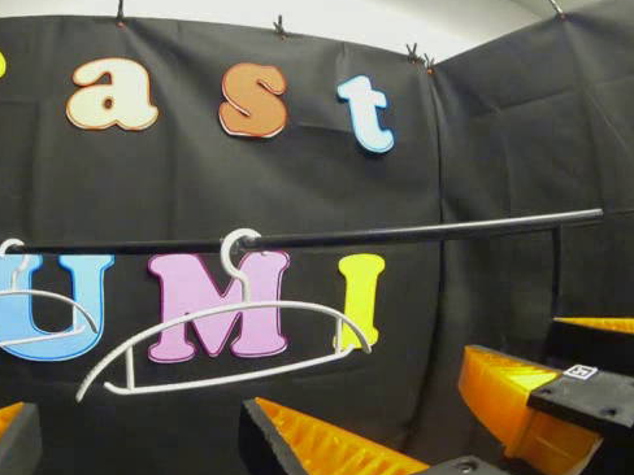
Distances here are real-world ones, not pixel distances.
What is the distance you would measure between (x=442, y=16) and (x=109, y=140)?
2.173 meters

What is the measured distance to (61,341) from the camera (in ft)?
2.604

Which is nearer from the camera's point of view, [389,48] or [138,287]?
[138,287]

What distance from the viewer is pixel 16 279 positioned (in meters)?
0.726

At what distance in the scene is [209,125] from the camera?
3.415 ft

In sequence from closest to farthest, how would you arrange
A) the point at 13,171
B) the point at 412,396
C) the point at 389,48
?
the point at 13,171, the point at 412,396, the point at 389,48

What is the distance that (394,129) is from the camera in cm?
133.1

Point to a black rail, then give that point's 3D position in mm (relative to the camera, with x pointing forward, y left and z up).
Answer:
(292,239), at (465, 27, -2)

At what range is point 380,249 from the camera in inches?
48.26

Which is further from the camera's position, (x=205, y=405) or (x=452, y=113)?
(x=452, y=113)

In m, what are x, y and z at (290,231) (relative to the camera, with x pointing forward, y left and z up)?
(1.106, 0.071, 0.017)

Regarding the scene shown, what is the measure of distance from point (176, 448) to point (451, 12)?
109.85 inches

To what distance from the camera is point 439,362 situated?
1.293 m

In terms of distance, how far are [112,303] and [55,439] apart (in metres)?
0.433

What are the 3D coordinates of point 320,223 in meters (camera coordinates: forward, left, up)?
(1.155, -0.010, 0.041)

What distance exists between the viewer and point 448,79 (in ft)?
4.699

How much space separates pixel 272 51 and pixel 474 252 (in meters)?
0.948

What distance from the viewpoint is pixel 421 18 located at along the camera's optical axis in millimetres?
1995
